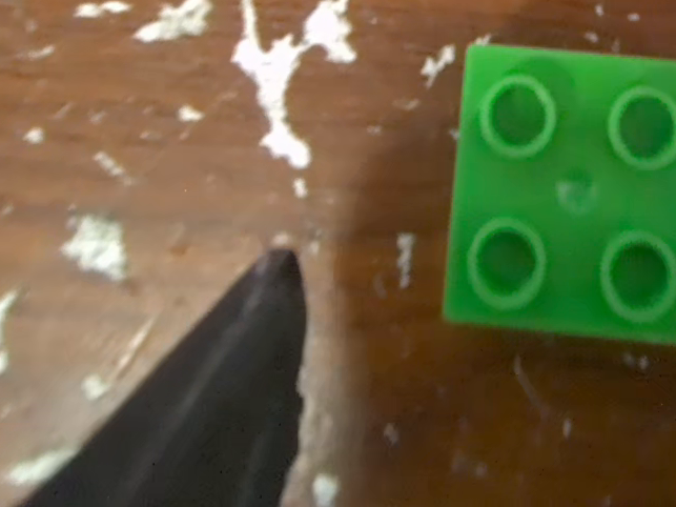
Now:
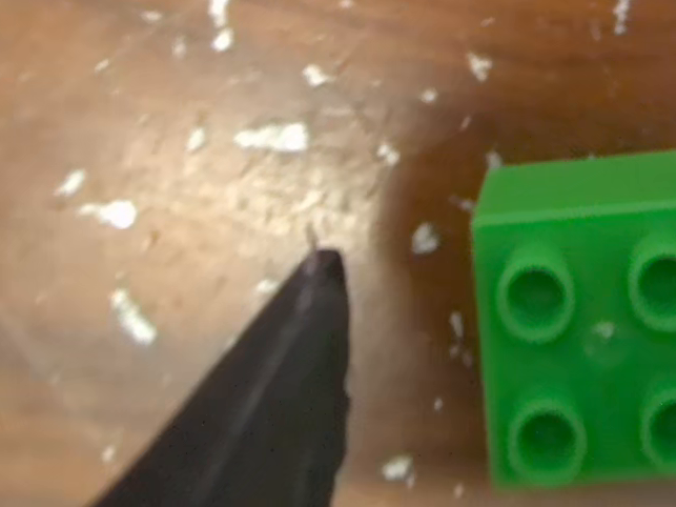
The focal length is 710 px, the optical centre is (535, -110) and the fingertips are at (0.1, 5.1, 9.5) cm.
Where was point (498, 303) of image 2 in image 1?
out of view
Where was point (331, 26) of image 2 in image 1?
[110, 329]
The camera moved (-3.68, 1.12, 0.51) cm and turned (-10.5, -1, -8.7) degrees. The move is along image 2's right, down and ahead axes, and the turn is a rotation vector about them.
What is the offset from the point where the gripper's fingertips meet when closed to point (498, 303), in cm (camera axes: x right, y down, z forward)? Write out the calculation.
Same point in image 1: out of view, so can't triangulate
Depth ≈ 8.9 cm
Right of the camera ≈ -0.5 cm
Down from the camera ≈ 4.8 cm
Offset = (right, down, depth) − fingertips = (-0.5, 4.8, 8.9) − (0.1, 5.1, 9.5) = (-0.6, -0.3, -0.6) cm
Between the fingers? yes
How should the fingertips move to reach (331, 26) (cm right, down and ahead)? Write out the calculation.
Same point in image 1: (110, 329)
Lens distortion: small
Without the rotation = (110, 329) rotated by (10.5, 1, 8.7) degrees = (113, 103)
Disparity in x = 113 − 331 = -218 px
Pixels from centre = 113 − 535 = -422 px
Depth = (focal length × move right − pixels from centre × move ahead) / disparity = (710 × (-3.68) − (-422) × 0.51) / (-218) = (-2612.8 − (-215.22)) / (-218) = -2397.58 / (-218) = 11.0 cm
Right of the camera = (x − centre x) × depth / focal length = (331 − 535) × 11.0 / 710 = -3.2 cm
Down from the camera = (y − centre y) × depth / focal length = (26 − (-110)) × 11.0 / 710 = 2.1 cm
Offset = (right, down, depth) − fingertips = (-3.2, 2.1, 11.0) − (0.1, 5.1, 9.5) = (-3.3, -3.0, 1.5) cm
Between the fingers? no
